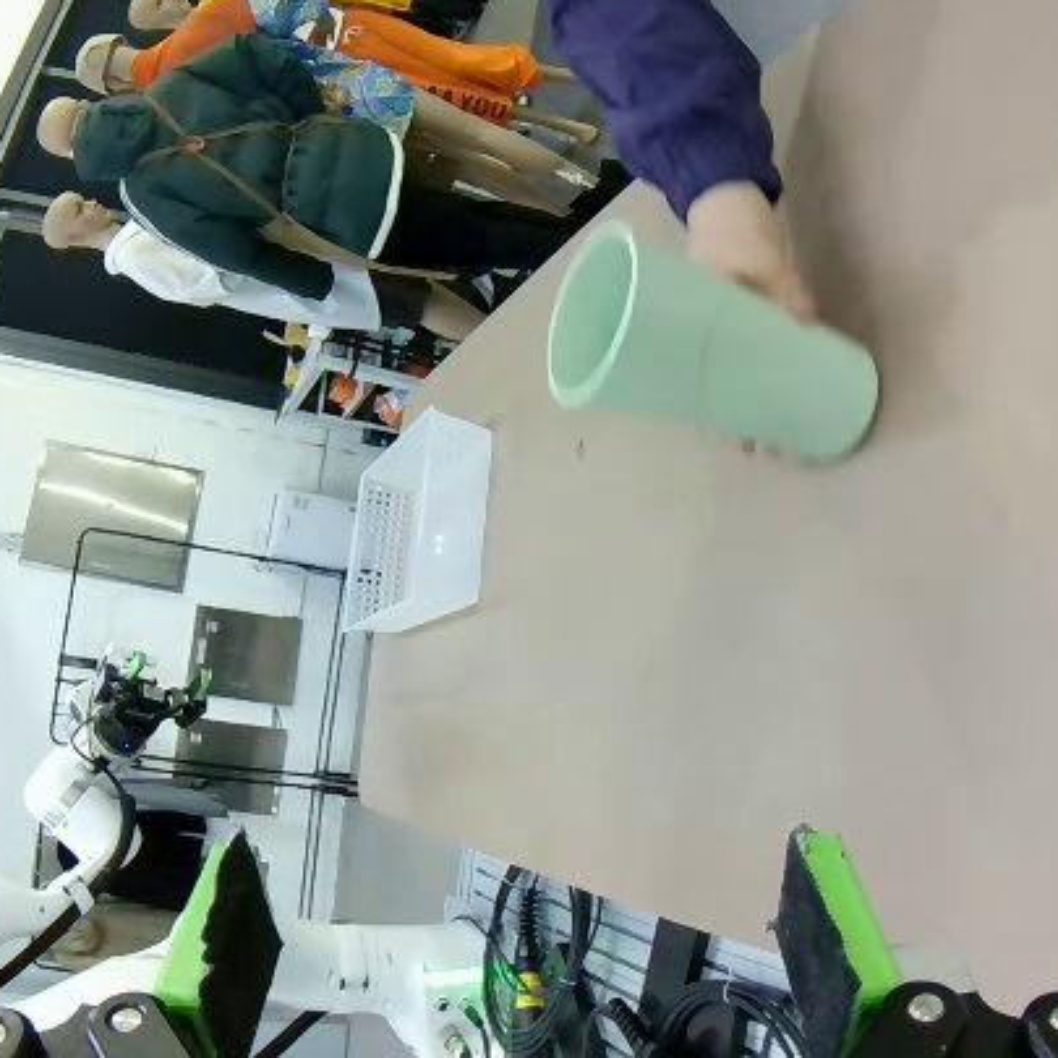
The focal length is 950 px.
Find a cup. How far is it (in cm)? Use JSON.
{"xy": [717, 359], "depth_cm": 42.2}
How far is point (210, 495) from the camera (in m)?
4.376
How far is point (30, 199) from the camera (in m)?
4.147
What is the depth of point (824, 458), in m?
0.507
